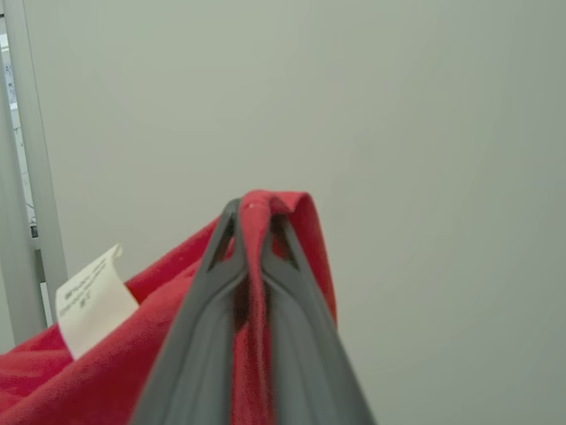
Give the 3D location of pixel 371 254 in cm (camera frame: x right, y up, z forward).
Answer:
(10.7, -5.1, 52.3)

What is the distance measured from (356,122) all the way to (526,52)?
236 mm

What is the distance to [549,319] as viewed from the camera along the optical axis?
538mm

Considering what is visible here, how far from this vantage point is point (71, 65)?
1.589 ft

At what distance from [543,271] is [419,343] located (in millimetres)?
176

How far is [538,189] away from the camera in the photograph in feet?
1.76

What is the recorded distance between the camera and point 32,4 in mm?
476

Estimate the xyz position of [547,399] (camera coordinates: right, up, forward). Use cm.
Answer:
(31.8, -22.5, 53.8)

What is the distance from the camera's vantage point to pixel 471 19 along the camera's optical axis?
1.722ft

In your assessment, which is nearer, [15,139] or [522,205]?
[15,139]

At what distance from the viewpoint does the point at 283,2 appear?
502mm

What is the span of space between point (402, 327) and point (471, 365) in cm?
9.5

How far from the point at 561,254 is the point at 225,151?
1.421 ft

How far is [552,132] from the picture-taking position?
0.54 m

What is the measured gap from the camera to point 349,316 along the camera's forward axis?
1.706 ft

